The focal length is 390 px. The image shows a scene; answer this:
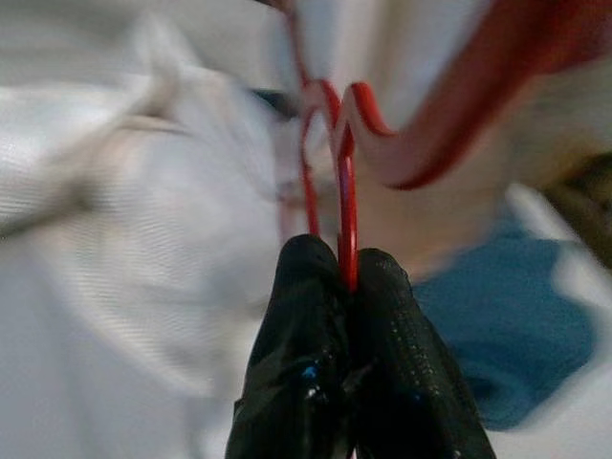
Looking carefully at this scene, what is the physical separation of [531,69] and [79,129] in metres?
0.193

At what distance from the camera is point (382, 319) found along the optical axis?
0.066m

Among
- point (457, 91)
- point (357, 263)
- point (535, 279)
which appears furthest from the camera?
point (535, 279)

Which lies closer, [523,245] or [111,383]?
[111,383]

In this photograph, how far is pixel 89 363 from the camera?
17.9cm

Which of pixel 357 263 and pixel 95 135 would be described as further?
pixel 95 135

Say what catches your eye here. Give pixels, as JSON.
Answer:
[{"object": "red hanger", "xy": [346, 190]}]

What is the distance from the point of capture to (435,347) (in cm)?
6.3

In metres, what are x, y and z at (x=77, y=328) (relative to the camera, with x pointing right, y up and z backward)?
(-0.109, -0.049, -0.185)

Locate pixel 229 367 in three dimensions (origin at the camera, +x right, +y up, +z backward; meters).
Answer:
(-0.041, -0.075, -0.207)

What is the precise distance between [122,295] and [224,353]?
62 millimetres

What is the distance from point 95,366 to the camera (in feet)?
0.589

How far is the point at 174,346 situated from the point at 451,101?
185 millimetres

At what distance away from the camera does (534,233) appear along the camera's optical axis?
302 mm

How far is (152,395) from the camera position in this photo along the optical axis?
0.600 ft

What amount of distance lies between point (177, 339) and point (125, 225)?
0.067m

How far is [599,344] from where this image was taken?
24.4 cm

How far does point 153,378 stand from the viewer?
0.614 ft
